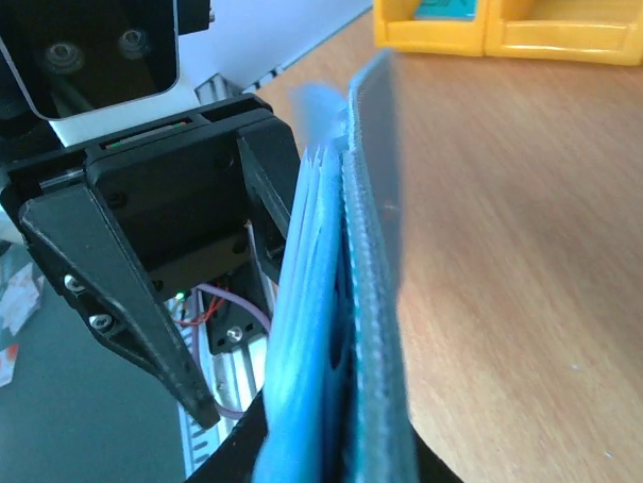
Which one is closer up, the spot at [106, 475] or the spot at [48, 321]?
the spot at [106, 475]

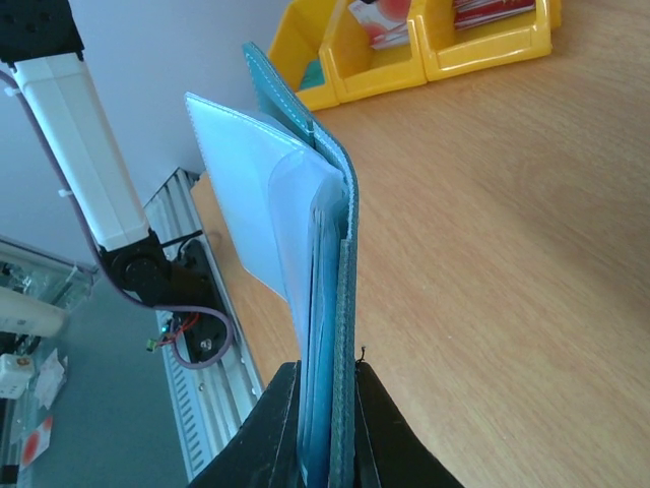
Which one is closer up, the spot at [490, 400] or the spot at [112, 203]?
the spot at [490, 400]

